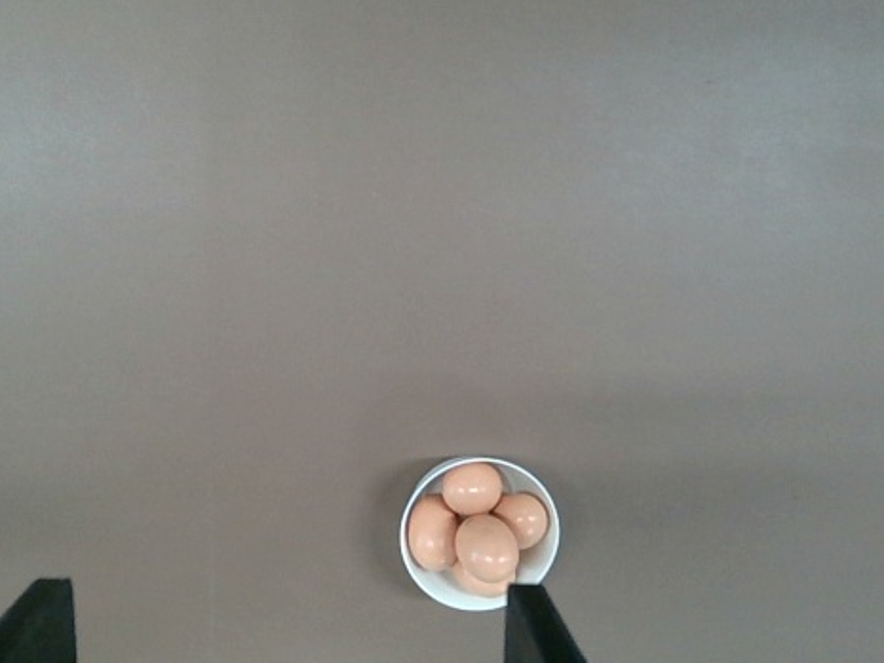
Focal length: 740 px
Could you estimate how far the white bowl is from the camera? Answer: About 21.7 in
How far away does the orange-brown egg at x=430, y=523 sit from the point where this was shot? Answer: About 21.4 in
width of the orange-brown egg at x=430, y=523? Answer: About 1.4 in
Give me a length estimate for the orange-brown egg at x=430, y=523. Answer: About 2.2 in
